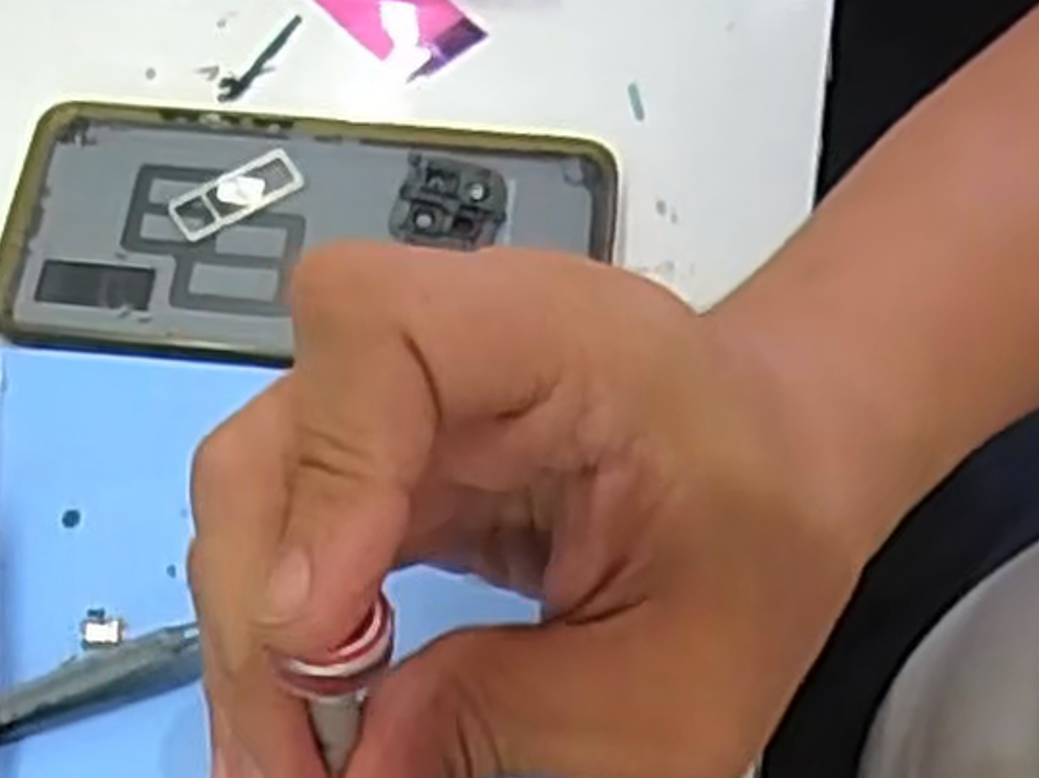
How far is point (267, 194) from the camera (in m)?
0.383
